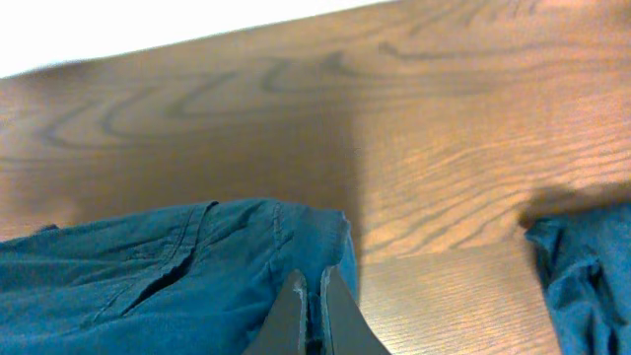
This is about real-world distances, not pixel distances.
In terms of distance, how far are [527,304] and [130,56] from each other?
2.069 ft

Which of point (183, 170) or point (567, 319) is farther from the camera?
point (183, 170)

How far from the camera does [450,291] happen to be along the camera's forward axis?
0.392 meters

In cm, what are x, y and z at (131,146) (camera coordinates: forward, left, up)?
(45.1, 25.6, 4.2)

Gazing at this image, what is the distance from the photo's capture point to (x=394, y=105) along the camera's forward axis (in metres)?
0.427

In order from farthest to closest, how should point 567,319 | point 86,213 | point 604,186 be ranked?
1. point 86,213
2. point 604,186
3. point 567,319

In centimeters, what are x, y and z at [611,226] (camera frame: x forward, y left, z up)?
(34.6, -32.6, -5.5)

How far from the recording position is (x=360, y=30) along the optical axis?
0.444 meters

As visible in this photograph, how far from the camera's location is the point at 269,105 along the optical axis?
442 mm

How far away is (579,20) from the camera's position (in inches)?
16.52

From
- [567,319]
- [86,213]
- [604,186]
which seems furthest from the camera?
[86,213]

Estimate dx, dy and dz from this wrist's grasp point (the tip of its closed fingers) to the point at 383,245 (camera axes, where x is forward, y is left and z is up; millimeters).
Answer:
(311, -90, -53)

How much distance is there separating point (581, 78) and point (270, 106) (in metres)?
0.408

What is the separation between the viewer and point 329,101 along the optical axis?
0.435m

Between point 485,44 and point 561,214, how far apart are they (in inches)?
9.26

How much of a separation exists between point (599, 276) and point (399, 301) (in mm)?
205

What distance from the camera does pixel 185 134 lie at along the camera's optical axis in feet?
1.465

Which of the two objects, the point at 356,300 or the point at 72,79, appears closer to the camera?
the point at 356,300

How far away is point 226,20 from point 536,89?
1.396 ft

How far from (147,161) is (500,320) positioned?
0.502 meters

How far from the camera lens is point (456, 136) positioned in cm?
41.5

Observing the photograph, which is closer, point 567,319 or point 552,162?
point 567,319

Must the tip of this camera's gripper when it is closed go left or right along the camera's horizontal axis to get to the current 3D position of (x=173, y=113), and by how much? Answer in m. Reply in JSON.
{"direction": "left", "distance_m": 0.197}

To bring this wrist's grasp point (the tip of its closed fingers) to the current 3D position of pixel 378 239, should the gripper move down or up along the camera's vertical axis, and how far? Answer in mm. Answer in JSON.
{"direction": "down", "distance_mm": 46}

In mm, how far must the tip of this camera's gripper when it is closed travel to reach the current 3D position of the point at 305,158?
339

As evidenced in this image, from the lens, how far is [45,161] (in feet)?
1.506

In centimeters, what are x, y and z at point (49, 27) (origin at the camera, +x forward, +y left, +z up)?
(39.9, 33.0, 18.7)
